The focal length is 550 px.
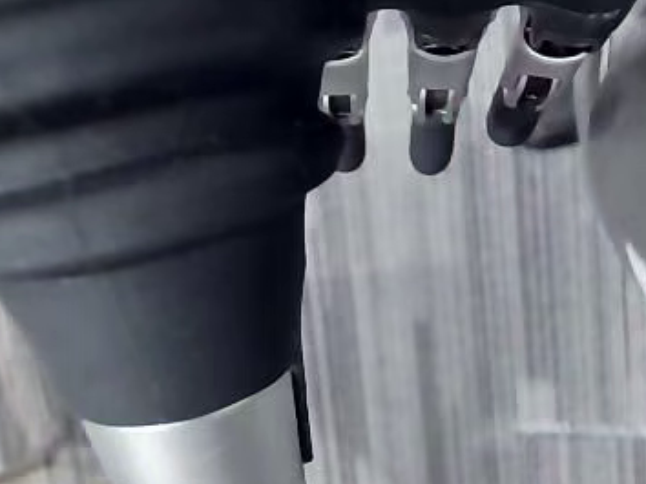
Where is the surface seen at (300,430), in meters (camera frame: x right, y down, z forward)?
(-0.003, 0.025, 0.073)

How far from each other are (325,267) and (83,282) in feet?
2.13

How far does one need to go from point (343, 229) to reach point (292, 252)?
624mm

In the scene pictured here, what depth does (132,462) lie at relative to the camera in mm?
59

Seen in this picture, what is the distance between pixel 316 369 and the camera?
71.2 cm

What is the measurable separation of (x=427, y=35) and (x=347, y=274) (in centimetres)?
56.7

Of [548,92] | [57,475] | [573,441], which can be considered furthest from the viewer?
[57,475]

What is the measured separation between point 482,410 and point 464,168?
276mm

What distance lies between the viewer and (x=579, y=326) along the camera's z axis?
0.57 meters

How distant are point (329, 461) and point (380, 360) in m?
0.16

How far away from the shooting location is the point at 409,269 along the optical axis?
2.135 ft

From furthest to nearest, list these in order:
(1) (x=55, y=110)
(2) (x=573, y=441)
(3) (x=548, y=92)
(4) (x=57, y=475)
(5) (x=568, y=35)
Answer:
(4) (x=57, y=475)
(2) (x=573, y=441)
(3) (x=548, y=92)
(5) (x=568, y=35)
(1) (x=55, y=110)

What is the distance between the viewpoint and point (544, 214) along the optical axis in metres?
0.58

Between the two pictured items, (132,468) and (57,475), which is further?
(57,475)

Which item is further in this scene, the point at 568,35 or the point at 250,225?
the point at 568,35

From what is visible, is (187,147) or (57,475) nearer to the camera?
(187,147)

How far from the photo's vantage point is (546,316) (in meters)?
0.59

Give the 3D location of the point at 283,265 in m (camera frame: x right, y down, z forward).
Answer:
(-0.004, 0.003, 0.062)

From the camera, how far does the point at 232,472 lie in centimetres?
6.1

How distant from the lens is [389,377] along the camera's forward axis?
2.194 ft

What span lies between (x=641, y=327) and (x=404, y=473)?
32.3 centimetres

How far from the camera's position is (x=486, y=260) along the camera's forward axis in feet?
2.00

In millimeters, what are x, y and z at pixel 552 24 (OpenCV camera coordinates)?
(45, -42, 111)
